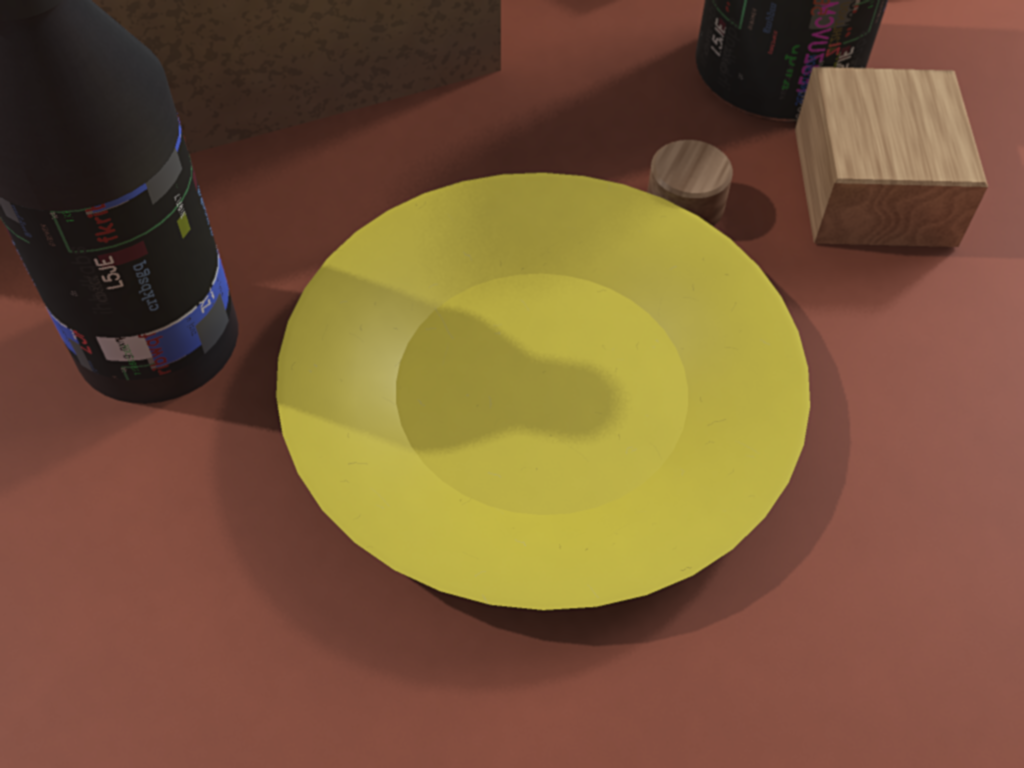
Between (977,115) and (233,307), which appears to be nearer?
(233,307)

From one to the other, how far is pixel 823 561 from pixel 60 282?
0.261 m

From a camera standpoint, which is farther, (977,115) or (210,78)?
(977,115)

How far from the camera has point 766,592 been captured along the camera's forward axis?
0.376 metres

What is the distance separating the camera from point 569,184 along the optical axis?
45.6 cm

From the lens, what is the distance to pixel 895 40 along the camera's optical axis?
0.535 meters

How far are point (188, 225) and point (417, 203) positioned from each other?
10.5cm

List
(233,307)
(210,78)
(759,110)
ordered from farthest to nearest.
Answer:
(759,110) → (210,78) → (233,307)

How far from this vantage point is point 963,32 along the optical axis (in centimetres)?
53.8

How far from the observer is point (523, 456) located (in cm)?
40.0

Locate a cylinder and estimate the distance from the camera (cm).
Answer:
(692, 178), 45.1 cm

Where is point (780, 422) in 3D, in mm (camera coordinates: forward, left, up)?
(395, -91, -13)

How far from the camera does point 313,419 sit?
394mm

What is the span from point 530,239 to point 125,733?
0.743ft

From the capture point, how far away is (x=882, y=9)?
0.469 m

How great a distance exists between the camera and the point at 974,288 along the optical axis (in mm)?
451

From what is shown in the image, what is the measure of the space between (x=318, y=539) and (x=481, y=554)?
57 millimetres

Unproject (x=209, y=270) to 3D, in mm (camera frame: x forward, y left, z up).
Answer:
(392, 102, 38)
